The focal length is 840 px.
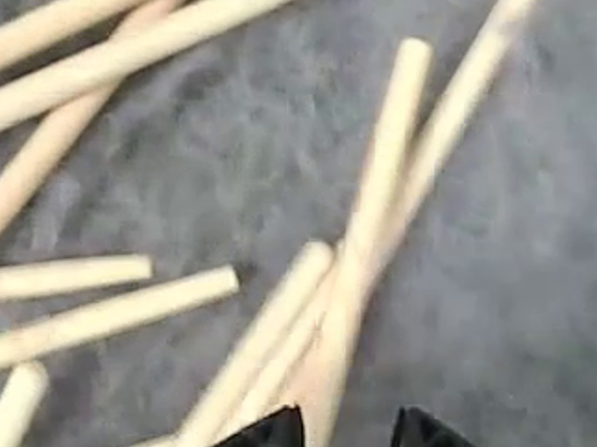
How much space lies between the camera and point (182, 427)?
0.502 ft

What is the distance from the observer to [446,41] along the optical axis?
6.23 inches

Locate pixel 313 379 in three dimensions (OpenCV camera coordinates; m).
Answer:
(0.003, 0.028, 0.147)

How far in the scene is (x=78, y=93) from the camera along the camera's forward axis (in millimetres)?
148

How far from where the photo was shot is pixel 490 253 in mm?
160

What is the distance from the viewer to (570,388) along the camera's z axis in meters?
0.164

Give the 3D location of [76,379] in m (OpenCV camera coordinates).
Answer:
(-0.040, 0.028, 0.151)

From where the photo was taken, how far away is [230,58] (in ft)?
0.508

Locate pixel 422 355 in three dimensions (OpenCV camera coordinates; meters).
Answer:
(0.024, 0.025, 0.160)

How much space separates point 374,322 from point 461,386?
0.072ft

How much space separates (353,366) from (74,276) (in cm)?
5.4

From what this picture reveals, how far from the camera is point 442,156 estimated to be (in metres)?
0.158

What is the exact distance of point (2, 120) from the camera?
0.479ft

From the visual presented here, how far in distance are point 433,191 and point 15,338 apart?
80mm

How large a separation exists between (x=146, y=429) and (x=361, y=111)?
0.071 m

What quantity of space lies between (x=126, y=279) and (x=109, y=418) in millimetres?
26

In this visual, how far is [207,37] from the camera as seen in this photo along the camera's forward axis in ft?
0.506
